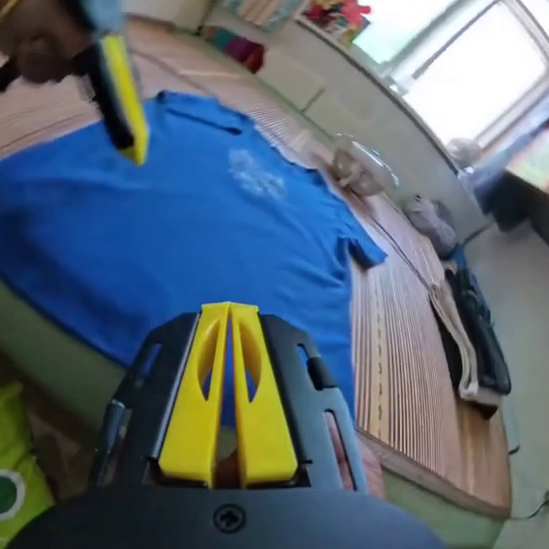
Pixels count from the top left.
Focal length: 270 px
Taking depth into account, point (x=458, y=293) and point (x=164, y=142) are 1.170m apart.
Along the camera's viewing axis, point (x=332, y=129) is 2.259m out.
Point (x=403, y=218) appears at a camera distance of 2.056m.
The distance from the camera to point (x=164, y=142) is 0.519m.
